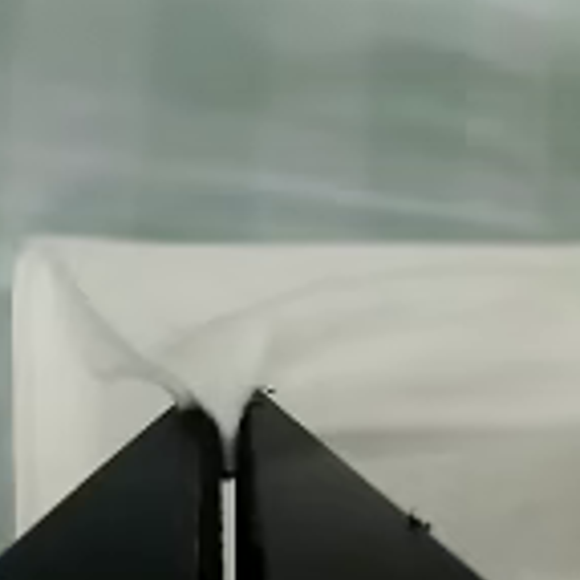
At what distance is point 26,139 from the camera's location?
0.27m

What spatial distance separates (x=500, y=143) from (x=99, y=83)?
148 millimetres

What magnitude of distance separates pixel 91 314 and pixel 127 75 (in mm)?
72

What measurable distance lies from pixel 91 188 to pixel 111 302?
0.03 metres

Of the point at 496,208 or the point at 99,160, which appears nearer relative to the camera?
the point at 99,160

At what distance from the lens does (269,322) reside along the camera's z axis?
0.30 meters

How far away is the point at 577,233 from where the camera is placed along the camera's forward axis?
0.36 meters

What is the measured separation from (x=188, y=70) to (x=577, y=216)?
0.16 metres

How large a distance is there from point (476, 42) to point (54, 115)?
157 millimetres

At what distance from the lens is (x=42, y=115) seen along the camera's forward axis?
0.27m

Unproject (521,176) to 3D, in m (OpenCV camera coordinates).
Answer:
(0.083, -0.041, 0.353)

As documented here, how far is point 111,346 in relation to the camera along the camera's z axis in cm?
27.2

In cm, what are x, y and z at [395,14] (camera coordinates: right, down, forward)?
(3.6, -9.4, 33.1)

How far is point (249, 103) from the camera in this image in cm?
30.2

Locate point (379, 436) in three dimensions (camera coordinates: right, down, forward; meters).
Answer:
(0.028, 0.046, 0.308)

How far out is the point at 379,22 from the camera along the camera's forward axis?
32.8 centimetres

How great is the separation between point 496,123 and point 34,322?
18.0 cm

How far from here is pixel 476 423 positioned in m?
0.32

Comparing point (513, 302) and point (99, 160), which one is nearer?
point (99, 160)

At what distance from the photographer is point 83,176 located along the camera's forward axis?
0.27 meters
